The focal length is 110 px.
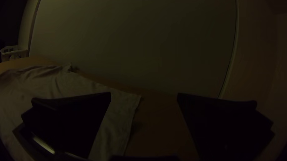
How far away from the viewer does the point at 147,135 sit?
0.840ft

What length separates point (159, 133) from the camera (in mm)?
272

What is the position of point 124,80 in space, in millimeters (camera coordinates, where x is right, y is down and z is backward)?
(-112, 1, -618)

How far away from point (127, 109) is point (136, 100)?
8.1 centimetres

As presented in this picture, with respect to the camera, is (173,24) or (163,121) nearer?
(163,121)

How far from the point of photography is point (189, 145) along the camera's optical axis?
0.234 metres

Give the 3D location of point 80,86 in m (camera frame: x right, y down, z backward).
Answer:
(-0.265, 0.033, -0.393)

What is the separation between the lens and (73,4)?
0.467m

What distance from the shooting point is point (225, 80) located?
1.947ft

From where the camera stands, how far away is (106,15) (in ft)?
1.634

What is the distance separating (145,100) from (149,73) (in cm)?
18.9

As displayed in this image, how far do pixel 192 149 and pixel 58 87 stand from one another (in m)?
0.497

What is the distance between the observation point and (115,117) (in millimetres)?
293

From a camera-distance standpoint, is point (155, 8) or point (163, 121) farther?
point (155, 8)

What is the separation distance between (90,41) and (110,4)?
0.256 meters

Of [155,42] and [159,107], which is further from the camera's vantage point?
[155,42]

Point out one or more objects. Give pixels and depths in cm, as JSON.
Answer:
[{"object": "shirt", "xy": [117, 106], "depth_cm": 35.2}]

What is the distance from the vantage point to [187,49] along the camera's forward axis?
538mm
